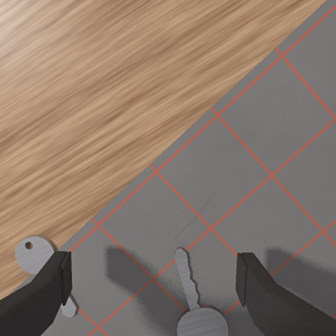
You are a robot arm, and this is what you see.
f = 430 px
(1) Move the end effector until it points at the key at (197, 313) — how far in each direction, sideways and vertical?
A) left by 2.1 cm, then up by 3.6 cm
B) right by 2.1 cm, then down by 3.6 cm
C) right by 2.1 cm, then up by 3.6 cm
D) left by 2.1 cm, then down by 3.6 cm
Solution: B
